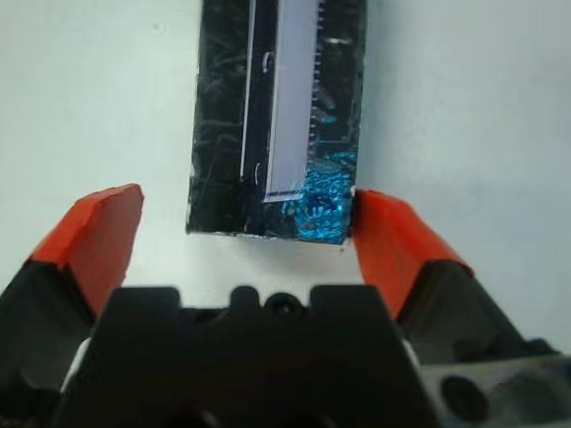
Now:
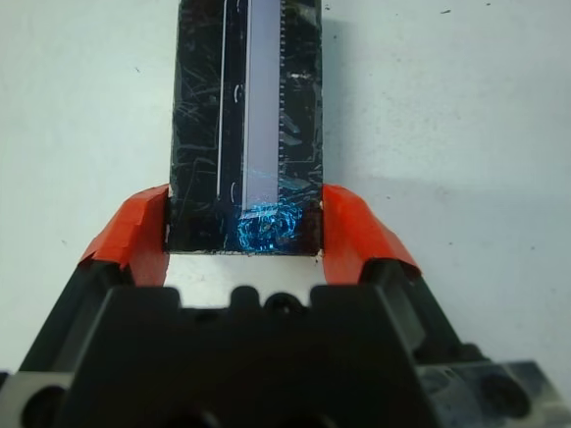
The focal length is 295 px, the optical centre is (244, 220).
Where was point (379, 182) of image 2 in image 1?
[415, 168]
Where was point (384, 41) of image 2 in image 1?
[433, 14]
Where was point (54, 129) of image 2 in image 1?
[56, 87]
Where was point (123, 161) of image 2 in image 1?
[134, 128]
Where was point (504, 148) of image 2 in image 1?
[548, 142]
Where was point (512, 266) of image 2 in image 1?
[542, 263]
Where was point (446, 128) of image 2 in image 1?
[492, 115]
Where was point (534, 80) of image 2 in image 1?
out of view
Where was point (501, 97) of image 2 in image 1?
[550, 88]
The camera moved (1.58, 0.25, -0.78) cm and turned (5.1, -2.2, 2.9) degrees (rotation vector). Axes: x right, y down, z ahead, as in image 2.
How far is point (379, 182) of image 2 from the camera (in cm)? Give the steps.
Match in image 1: (415, 168)
Lens distortion: small
Corrected for the turn = (415, 168) rotated by (-5.1, 2.2, -2.9) degrees = (426, 185)
Shift in x = 426 - 379 = 47 px
Pixels from centre = 426 - 244 = 182 px
Depth = (focal length * move right - pixels from centre * move ahead) / shift = (295 * 1.58 - 182 * (-0.78)) / 47 = (466.1 - (-141.96)) / 47 = 608.06 / 47 = 12.9 cm
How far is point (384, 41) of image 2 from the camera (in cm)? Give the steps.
Match in image 1: (433, 14)
Lens distortion: small
Corrected for the turn = (433, 14) rotated by (-5.1, 2.2, -2.9) degrees = (428, 37)
Shift in x = 428 - 384 = 44 px
Pixels from centre = 428 - 244 = 184 px
Depth = (focal length * move right - pixels from centre * move ahead) / shift = (295 * 1.58 - 184 * (-0.78)) / 44 = (466.1 - (-143.52)) / 44 = 609.62 / 44 = 13.9 cm
